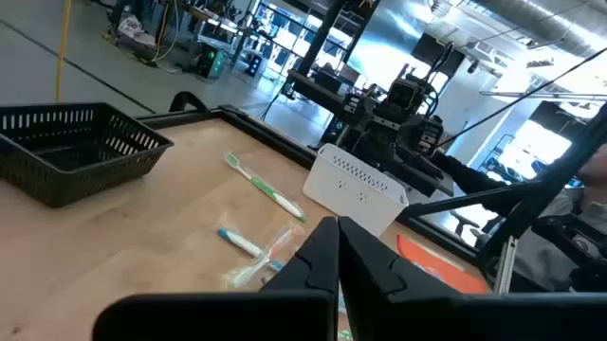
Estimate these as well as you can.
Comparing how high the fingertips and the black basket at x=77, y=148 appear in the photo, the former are lower.
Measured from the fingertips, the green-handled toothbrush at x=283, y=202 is 0.411 m away.
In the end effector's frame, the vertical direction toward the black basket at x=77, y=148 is down.
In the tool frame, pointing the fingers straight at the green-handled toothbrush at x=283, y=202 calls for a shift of 0.050 m left and 0.166 m down.
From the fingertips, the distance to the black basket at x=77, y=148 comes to 0.390 m.
